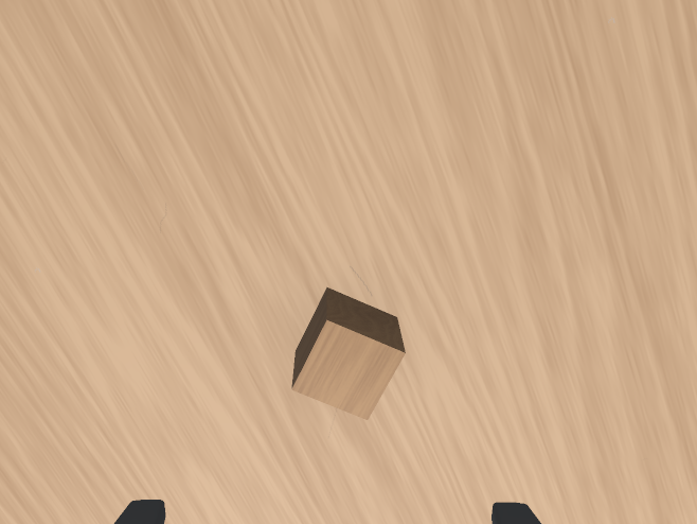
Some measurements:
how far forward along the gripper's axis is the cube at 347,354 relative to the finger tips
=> about 2.4 in
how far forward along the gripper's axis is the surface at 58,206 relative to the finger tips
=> about 3.4 in
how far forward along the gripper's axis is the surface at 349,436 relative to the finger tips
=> about 3.4 in
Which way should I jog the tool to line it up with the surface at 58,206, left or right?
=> left
